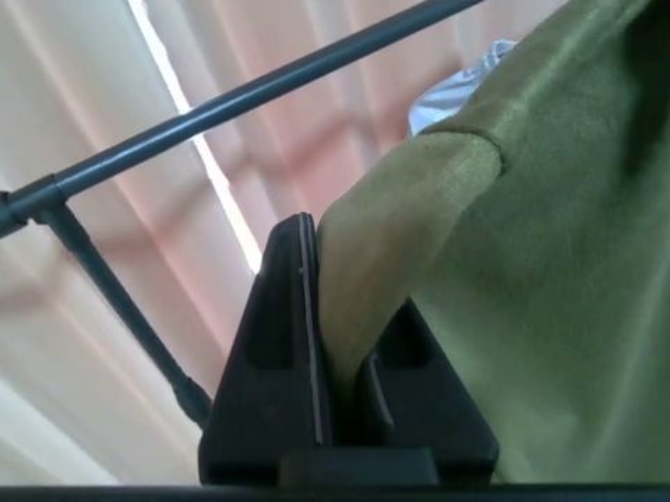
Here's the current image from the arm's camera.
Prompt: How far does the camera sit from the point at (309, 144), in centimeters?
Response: Approximately 57.6 centimeters.

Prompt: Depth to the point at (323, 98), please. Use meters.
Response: Approximately 0.550 meters.

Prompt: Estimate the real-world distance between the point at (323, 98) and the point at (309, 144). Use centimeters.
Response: Approximately 5.9 centimeters.

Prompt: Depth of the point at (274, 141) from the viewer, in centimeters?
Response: Approximately 56.1 centimeters.

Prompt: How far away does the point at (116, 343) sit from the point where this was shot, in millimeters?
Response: Approximately 591 millimeters.

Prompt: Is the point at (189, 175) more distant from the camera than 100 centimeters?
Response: Nope.

